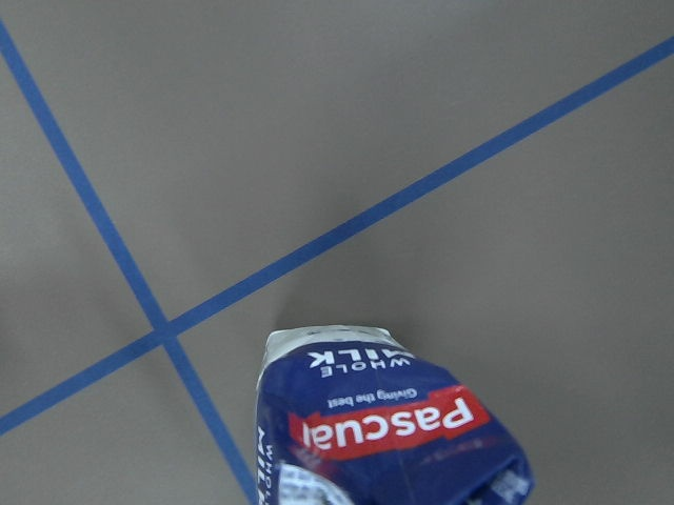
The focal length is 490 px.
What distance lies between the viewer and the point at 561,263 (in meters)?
0.32

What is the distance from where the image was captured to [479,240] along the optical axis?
31.4cm

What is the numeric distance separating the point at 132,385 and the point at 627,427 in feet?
1.04

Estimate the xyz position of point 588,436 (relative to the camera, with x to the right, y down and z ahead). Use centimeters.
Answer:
(16.1, 11.7, 31.5)

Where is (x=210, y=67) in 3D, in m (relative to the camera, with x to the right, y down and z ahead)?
(-0.081, -0.119, 0.311)

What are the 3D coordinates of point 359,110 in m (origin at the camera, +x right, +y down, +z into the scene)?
(0.014, -0.092, 0.313)

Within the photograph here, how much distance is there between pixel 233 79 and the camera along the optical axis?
0.31 metres

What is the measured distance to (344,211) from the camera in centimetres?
31.2

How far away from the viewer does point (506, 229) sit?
315 millimetres

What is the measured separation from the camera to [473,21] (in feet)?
1.03

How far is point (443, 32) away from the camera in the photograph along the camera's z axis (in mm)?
315

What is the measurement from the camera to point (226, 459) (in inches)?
12.15

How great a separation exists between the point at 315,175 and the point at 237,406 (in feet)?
0.51

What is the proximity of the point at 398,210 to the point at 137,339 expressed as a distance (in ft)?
0.60

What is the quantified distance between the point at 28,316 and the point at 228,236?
134 mm

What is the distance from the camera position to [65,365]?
12.08 inches

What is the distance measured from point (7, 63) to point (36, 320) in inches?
6.45

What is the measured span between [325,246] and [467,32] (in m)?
0.17
